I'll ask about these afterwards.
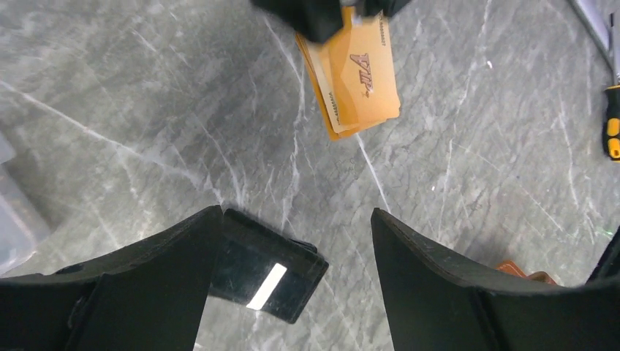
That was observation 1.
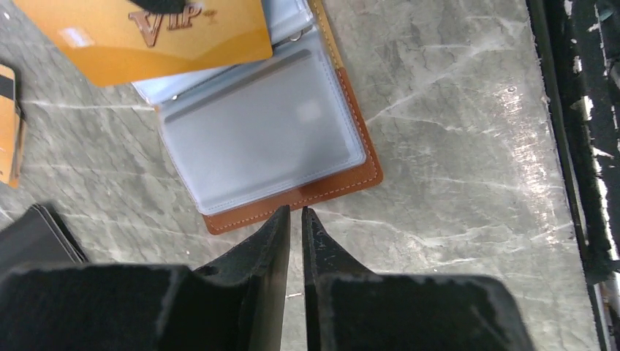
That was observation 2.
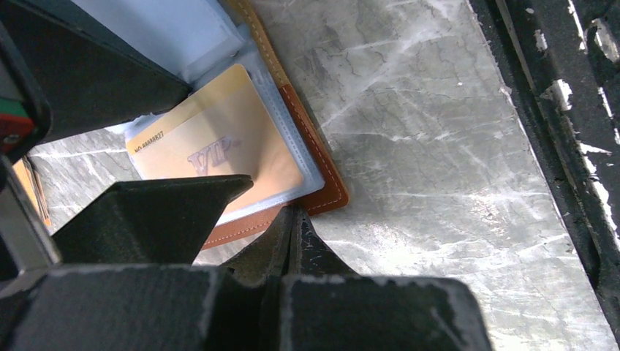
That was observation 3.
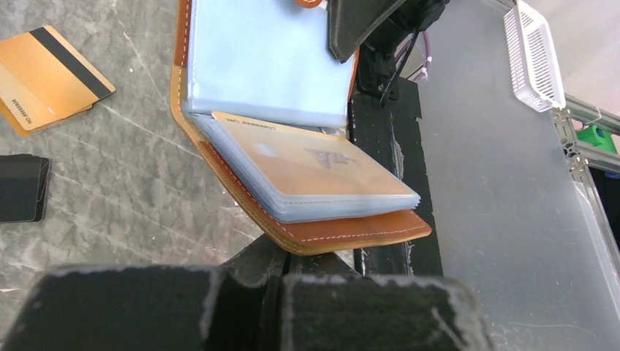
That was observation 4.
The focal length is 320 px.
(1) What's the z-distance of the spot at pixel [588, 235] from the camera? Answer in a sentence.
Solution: The spot at pixel [588, 235] lies at roughly 0.566 m from the camera.
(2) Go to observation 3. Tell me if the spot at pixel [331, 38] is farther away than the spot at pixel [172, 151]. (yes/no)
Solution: No.
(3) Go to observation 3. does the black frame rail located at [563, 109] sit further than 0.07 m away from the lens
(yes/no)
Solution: Yes.
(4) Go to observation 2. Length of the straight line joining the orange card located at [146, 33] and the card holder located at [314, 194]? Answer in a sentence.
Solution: Taking depth into account, the orange card located at [146, 33] and the card holder located at [314, 194] are 0.102 m apart.
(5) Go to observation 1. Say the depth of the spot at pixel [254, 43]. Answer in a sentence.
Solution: Relative to the camera, the spot at pixel [254, 43] sits at a depth of 0.219 m.
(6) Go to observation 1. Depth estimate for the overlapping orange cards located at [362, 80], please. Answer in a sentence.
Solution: The range from the camera to the overlapping orange cards located at [362, 80] is 0.240 m.
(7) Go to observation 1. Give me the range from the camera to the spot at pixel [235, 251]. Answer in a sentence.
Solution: Looking through the camera, the spot at pixel [235, 251] is about 0.218 m away.
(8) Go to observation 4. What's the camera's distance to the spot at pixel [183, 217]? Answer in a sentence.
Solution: Along the camera's viewing axis, the spot at pixel [183, 217] is 0.294 m out.
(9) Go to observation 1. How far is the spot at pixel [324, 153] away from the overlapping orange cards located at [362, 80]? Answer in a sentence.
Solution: Measured point to point, the spot at pixel [324, 153] and the overlapping orange cards located at [362, 80] are 0.062 m apart.
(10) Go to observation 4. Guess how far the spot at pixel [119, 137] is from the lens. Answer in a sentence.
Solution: The spot at pixel [119, 137] has a depth from the camera of 0.294 m.
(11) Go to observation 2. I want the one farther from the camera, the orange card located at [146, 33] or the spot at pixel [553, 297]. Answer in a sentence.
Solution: Looking at the orange card located at [146, 33] and the spot at pixel [553, 297], the one further back is the spot at pixel [553, 297].
